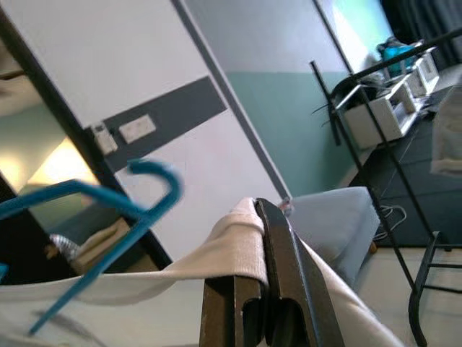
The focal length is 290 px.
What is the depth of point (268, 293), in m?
0.066
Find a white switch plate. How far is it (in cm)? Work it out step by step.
Position in the image: (138, 128)
Edges: (123, 135), (152, 121)
Apparent size = √((152 - 123)² + (135 - 121)²) = 32 px
Actual size ≈ 14.1 cm
Distance from the camera = focal length × actual size / apparent size = 290 × 14.1 / 32 = 127.8 cm
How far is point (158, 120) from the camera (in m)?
1.283
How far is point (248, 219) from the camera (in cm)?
8.4
